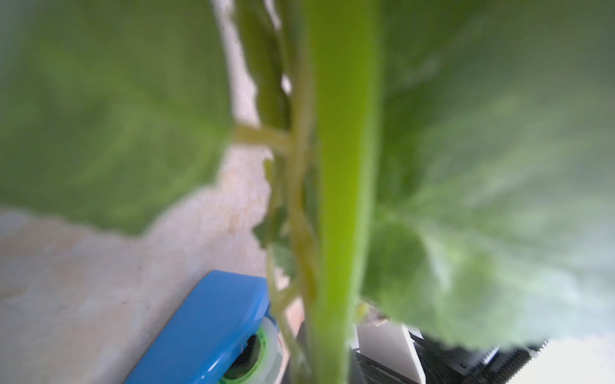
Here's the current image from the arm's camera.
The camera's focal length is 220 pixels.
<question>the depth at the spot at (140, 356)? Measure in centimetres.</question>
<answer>11.3 centimetres</answer>
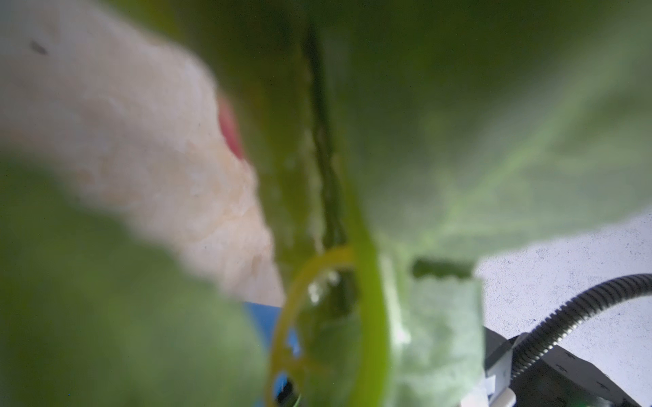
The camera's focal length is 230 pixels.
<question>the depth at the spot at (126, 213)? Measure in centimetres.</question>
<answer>9.1 centimetres</answer>
